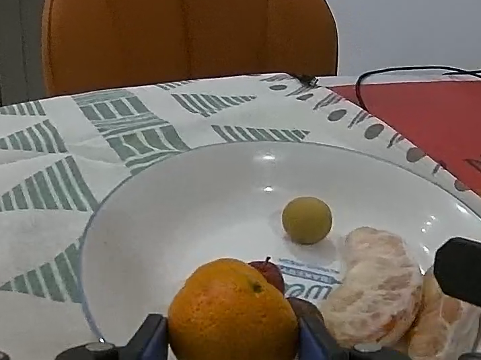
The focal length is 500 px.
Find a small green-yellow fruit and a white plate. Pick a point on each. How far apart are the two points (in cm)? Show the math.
Small green-yellow fruit: at (305, 217), depth ≈ 26.8 cm
White plate: at (204, 205), depth ≈ 27.6 cm
Difference in the image plane ≈ 5.5 cm
Depth difference = 27.6 - 26.8 = 0.8 cm
Distance = √(difference in the image plane² + depth difference²) = √(5.5² + 0.8²) = 5.6 cm
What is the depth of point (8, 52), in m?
1.436
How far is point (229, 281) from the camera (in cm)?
14.6
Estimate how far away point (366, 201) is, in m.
0.287
